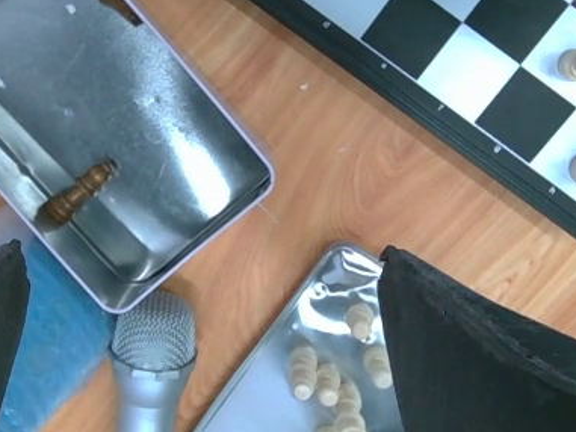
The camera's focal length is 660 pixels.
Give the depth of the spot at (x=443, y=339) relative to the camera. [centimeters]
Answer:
11 cm
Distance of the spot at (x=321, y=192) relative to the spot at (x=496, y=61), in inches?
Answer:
4 in
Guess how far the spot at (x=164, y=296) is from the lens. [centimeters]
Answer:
36 cm
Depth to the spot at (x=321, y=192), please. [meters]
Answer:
0.37 m
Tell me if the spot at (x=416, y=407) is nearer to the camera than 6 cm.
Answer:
no
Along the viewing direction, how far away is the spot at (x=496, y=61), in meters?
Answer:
0.33 m
